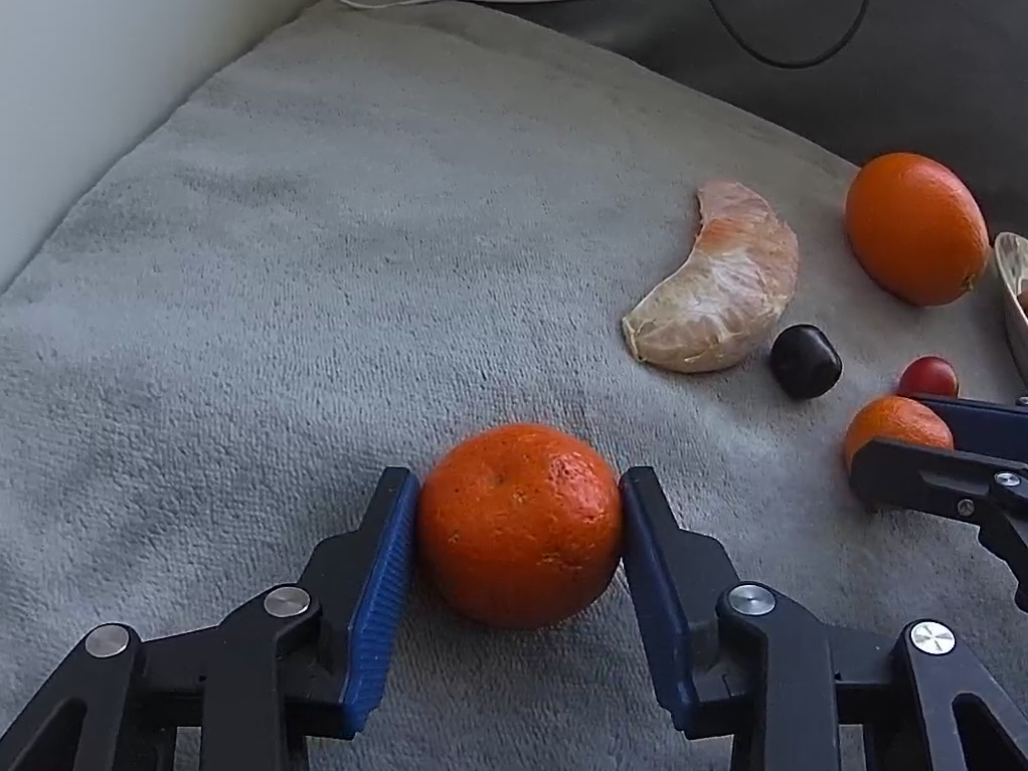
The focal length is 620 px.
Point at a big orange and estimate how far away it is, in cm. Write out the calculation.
Location: (522, 502)
Edge pixels: (417, 526), (621, 526)
Apparent size = 621 - 417 = 204 px
Real size: about 3.6 cm
Distance = focal length * real size / apparent size = 620 * 3.6 / 204 = 10.9 cm
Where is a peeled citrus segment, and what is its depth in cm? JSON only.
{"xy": [718, 307], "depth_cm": 17.7}
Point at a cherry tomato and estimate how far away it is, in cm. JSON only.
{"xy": [930, 375], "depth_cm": 18.8}
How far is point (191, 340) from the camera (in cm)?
13.4
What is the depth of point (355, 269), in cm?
16.5
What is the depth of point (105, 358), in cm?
12.2
